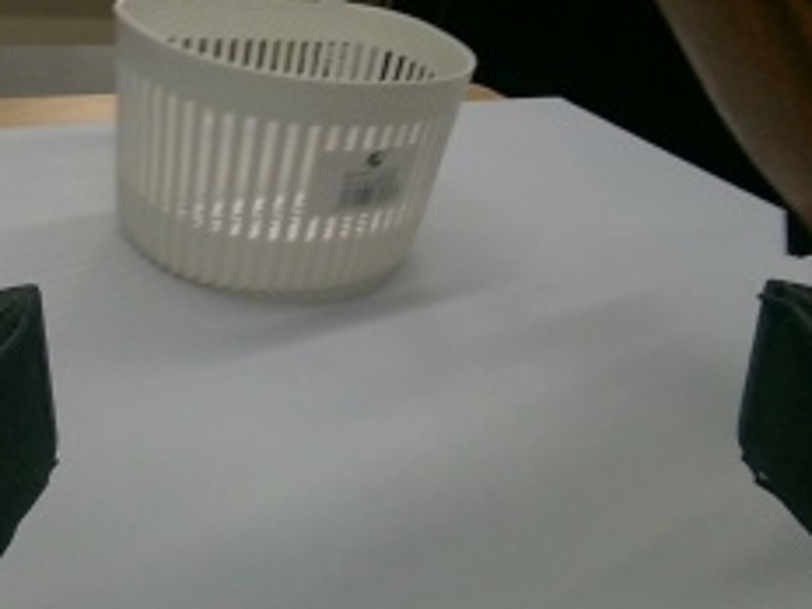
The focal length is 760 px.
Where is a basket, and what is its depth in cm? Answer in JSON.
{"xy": [292, 99], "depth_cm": 27.8}
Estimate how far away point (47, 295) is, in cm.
30.5
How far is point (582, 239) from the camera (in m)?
0.444
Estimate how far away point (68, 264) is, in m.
0.325
